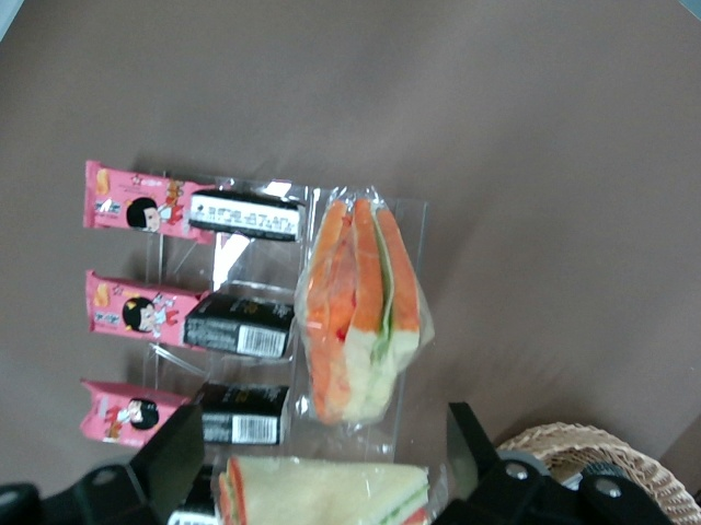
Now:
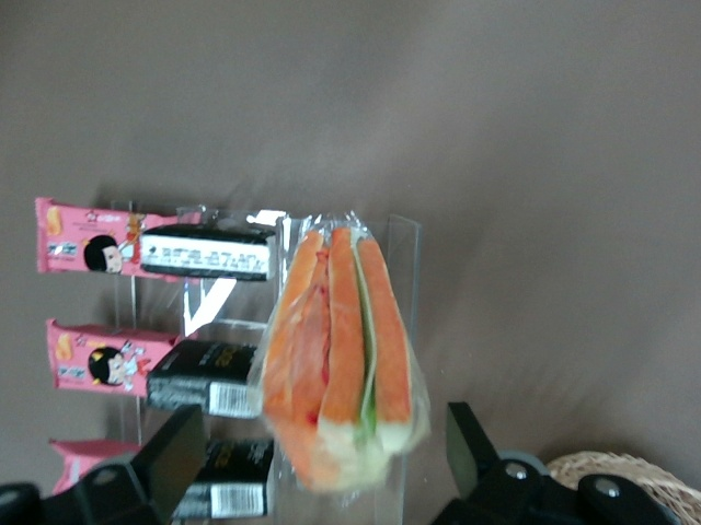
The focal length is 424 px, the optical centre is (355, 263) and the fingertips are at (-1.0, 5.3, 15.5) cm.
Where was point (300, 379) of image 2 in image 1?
[335, 301]
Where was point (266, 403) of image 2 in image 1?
[310, 315]
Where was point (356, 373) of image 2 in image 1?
[378, 299]
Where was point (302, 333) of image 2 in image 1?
[335, 271]
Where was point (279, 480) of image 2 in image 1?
[294, 410]
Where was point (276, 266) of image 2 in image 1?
[304, 230]
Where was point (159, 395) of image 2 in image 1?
[195, 333]
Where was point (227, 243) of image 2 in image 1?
[264, 206]
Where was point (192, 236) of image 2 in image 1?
[235, 199]
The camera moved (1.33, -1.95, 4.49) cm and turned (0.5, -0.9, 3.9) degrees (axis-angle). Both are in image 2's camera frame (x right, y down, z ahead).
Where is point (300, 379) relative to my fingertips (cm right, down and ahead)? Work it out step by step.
Match in image 1: (335, 301)
Lens distortion: small
Without the rotation = (335, 301) rotated by (-0.5, 0.9, -3.9) degrees = (344, 306)
Shift in y = 306 − 379 = -73 px
Pixels from centre = 306 − 263 = 43 px
Depth = (focal length × move down − pixels from centre × move ahead) ÷ shift = (424 × (-1.95) − 43 × 4.49) ÷ (-73) = (-826.8 − 193.07) ÷ (-73) = -1019.87 ÷ (-73) = 14.0 cm
Right of the camera = (x − centre x) × depth ÷ focal length = (300 − 355) × 14.0 ÷ 424 = -1.8 cm
Down from the camera = (y − centre y) × depth ÷ focal length = (379 − 263) × 14.0 ÷ 424 = 3.8 cm
Offset = (right, down, depth) − fingertips = (-1.8, 3.8, 14.0) − (-1.0, 5.3, 15.5) = (-0.8, -1.5, -1.5) cm
Is that point where the fingertips would close? maybe
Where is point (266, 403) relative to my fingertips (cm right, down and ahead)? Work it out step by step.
Match in image 1: (310, 315)
Lens distortion: small
Without the rotation = (310, 315) rotated by (-0.5, 0.9, -3.9) degrees = (320, 321)
Shift in y = 321 − 403 = -82 px
Pixels from centre = 321 − 263 = 58 px
Depth = (focal length × move down − pixels from centre × move ahead) ÷ shift = (424 × (-1.95) − 58 × 4.49) ÷ (-82) = (-826.8 − 260.42) ÷ (-82) = -1087.22 ÷ (-82) = 13.3 cm
Right of the camera = (x − centre x) × depth ÷ focal length = (266 − 355) × 13.3 ÷ 424 = -2.8 cm
Down from the camera = (y − centre y) × depth ÷ focal length = (403 − 263) × 13.3 ÷ 424 = 4.4 cm
Offset = (right, down, depth) − fingertips = (-2.8, 4.4, 13.3) − (-1.0, 5.3, 15.5) = (-1.8, -0.9, -2.2) cm
Is that point where the fingertips would close? maybe
